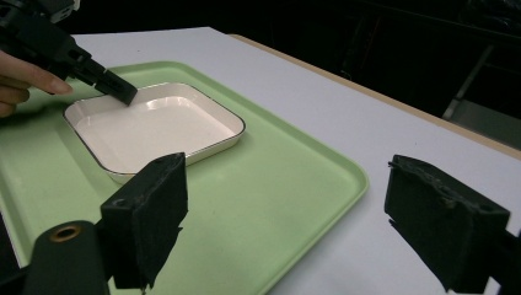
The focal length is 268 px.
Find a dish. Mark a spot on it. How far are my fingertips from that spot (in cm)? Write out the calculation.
Where the fingertips would meet: pixel (280, 163), depth ≈ 11.2 cm
Dish: pixel (160, 123), depth ≈ 31.3 cm
Ahead = object depth - fingertip depth = 31.3 - 11.2 = 20.1 cm
Right of the fingertips ≈ -12.6 cm
Down from the fingertips ≈ -3.4 cm
Straight-line distance = √(ahead² + right² + down²) = √(20.1² + (-12.6)² + (-3.4)²) = 24.0 cm
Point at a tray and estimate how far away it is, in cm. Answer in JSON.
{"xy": [275, 185], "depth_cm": 25.5}
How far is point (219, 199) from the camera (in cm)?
23.0
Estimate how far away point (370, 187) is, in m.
0.278
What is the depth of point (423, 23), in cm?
104.1
